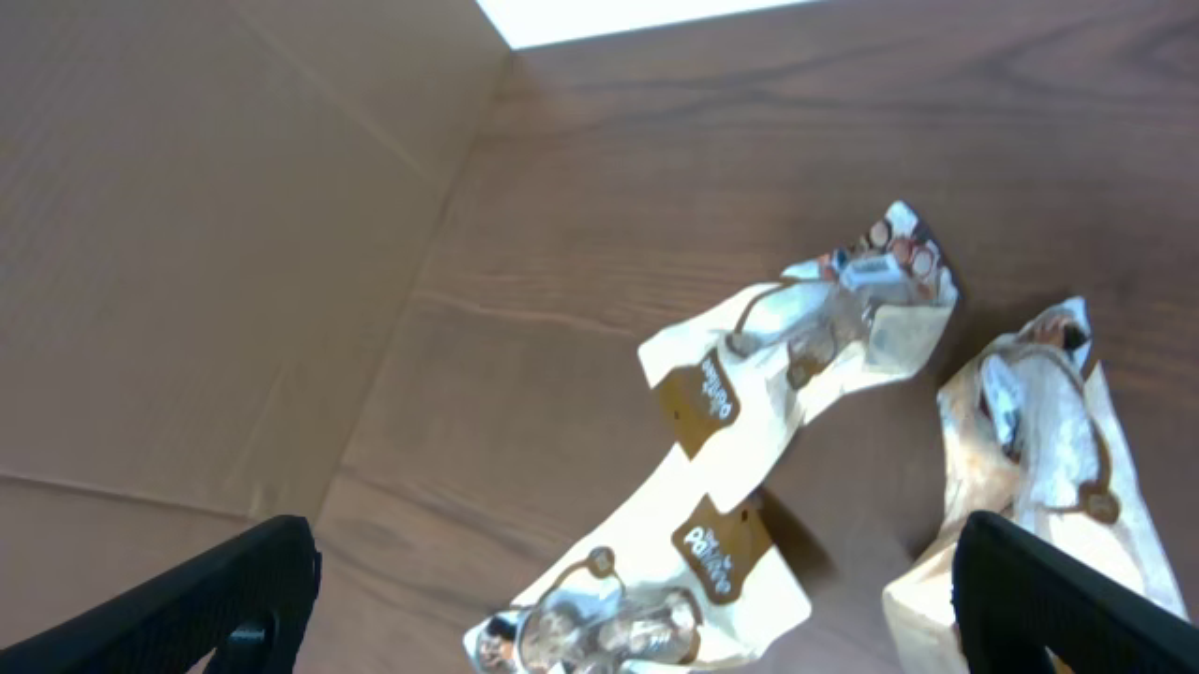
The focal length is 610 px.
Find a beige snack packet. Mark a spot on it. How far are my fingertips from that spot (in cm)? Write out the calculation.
Where the fingertips would meet: at (597, 553), depth ≈ 9.5 cm
Beige snack packet: at (827, 334), depth ≈ 40.7 cm
Forward = object depth - fingertip depth = 40.7 - 9.5 = 31.2 cm
Right of the fingertips ≈ 15.0 cm
Down from the fingertips ≈ -3.6 cm
Total distance = √(forward² + right² + down²) = √(31.2² + 15.0² + (-3.6)²) = 34.8 cm
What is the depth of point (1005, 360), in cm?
33.3
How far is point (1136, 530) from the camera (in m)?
0.321
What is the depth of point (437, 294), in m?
0.649
